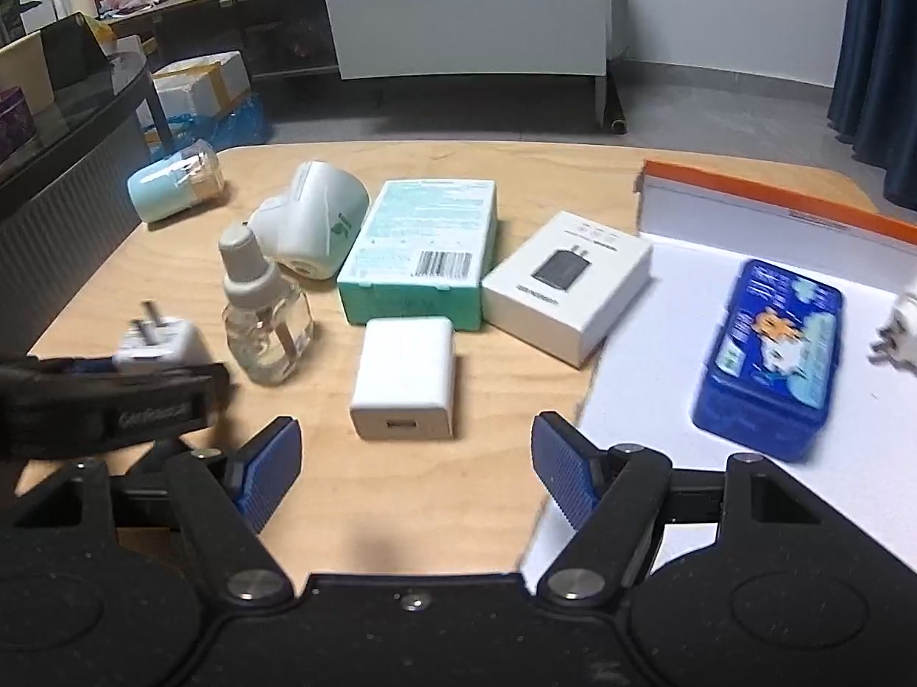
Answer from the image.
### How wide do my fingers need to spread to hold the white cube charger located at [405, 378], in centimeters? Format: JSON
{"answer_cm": 4.1}

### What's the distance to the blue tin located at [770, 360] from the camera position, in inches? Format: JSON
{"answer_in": 7.4}

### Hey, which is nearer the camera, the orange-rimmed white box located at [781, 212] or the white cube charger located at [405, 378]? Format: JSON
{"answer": "white cube charger"}

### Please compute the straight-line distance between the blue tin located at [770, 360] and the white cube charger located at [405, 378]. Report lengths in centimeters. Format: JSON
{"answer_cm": 15.0}

